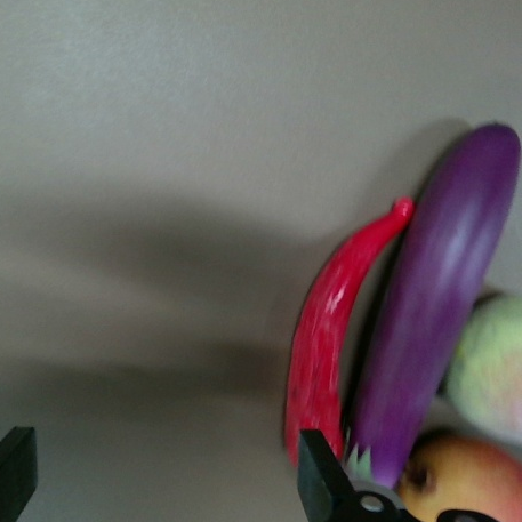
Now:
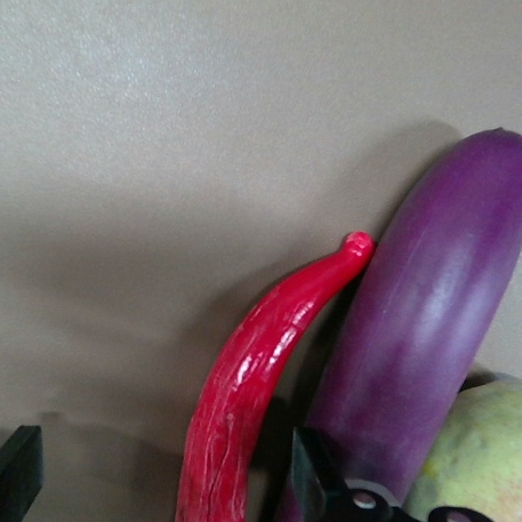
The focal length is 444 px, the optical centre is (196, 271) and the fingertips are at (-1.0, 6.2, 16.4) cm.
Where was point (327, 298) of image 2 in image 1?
[386, 242]
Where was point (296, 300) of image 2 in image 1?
[365, 246]
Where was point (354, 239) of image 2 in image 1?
[401, 202]
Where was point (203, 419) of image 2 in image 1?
[307, 329]
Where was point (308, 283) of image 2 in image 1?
[372, 234]
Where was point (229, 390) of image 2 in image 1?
[323, 307]
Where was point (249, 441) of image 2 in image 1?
[339, 339]
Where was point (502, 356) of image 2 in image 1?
[510, 277]
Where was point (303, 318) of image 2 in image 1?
[371, 257]
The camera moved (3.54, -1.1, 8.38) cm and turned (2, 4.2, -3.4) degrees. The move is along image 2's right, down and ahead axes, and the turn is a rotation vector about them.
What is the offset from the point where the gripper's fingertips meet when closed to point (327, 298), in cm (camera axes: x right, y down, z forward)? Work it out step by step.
Same point in image 1: (386, 242)
Lens distortion: small
With the camera's turn undone = (386, 242) rotated by (-2, -4.2, 3.4) degrees = (349, 268)
Disparity in y = 268 - 298 = -30 px
Pixels from centre = 268 - 271 = -3 px
Depth = (focal length * move down - pixels from centre * move ahead) / disparity = (444 * (-1.1) - (-3) * 8.38) / (-30) = (-488.4 - (-25.14)) / (-30) = -463.26 / (-30) = 15.4 cm
Right of the camera = (x - centre x) * depth / focal length = (327 - 196) * 15.4 / 444 = 4.5 cm
Down from the camera = (y - centre y) * depth / focal length = (298 - 271) * 15.4 / 444 = 0.9 cm
Offset = (right, down, depth) - fingertips = (4.5, 0.9, 15.4) - (-1.0, 6.2, 16.4) = (5.5, -5.3, -1.0) cm
Between the fingers? no
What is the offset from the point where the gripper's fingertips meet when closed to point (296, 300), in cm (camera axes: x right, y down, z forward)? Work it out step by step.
Same point in image 1: (365, 246)
Lens distortion: small
With the camera's turn undone = (365, 246) rotated by (-2, -4.2, 3.4) degrees = (329, 271)
Disparity in x = 329 - 296 = 33 px
Pixels from centre = 329 - 196 = 133 px
Depth = (focal length * move right - pixels from centre * move ahead) / disparity = (444 * 3.54 - 133 * 8.38) / 33 = (1571.76 - 1114.54) / 33 = 457.22 / 33 = 13.9 cm
Right of the camera = (x - centre x) * depth / focal length = (296 - 196) * 13.9 / 444 = 3.1 cm
Down from the camera = (y - centre y) * depth / focal length = (300 - 271) * 13.9 / 444 = 0.9 cm
Offset = (right, down, depth) - fingertips = (3.1, 0.9, 13.9) - (-1.0, 6.2, 16.4) = (4.1, -5.3, -2.5) cm
Between the fingers? no
